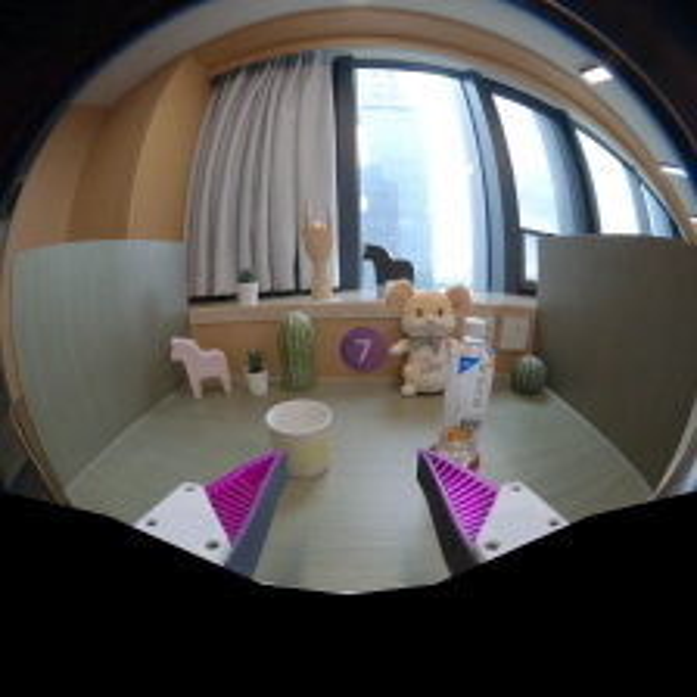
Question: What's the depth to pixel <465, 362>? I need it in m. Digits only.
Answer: 0.313

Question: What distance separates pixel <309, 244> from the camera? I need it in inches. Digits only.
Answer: 28.1

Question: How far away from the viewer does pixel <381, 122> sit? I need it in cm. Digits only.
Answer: 102.4

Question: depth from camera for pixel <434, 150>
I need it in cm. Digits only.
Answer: 107.0

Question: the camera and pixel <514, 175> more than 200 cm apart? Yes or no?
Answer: no

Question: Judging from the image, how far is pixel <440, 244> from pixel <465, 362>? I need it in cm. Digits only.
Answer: 109.0

